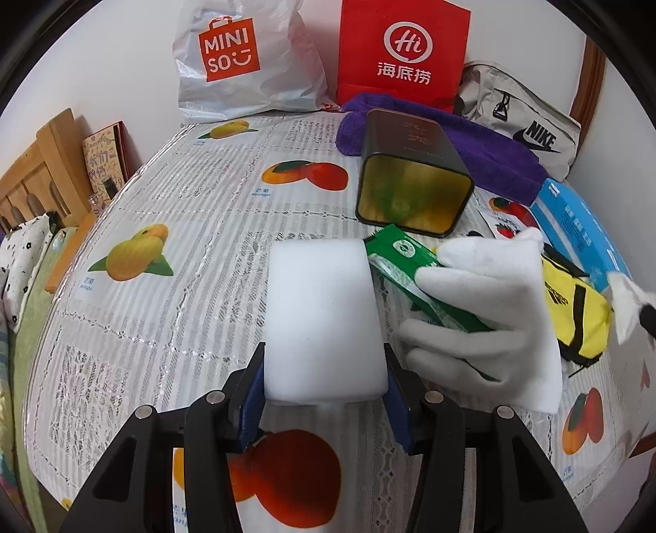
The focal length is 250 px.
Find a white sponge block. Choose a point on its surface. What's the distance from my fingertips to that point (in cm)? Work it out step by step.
Where the fingertips would meet: pixel (323, 350), depth: about 13.1 cm
White sponge block: pixel (324, 354), depth: about 9.8 cm
Ahead = object depth - fingertip depth = 9.8 - 13.1 = -3.3 cm
Right of the fingertips: about 0.0 cm
Down from the fingertips: about -0.7 cm
Distance = sqrt(ahead^2 + right^2 + down^2) = sqrt((-3.3)^2 + 0.0^2 + (-0.7)^2) = 3.4 cm
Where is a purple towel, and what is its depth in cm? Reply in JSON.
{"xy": [504, 167], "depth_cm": 21.9}
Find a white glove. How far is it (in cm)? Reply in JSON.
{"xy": [493, 278], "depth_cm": 10.3}
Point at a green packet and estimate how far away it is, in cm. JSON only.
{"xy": [395, 254], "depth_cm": 16.4}
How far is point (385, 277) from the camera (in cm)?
15.4
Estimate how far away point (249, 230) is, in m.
0.179
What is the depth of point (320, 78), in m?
0.312
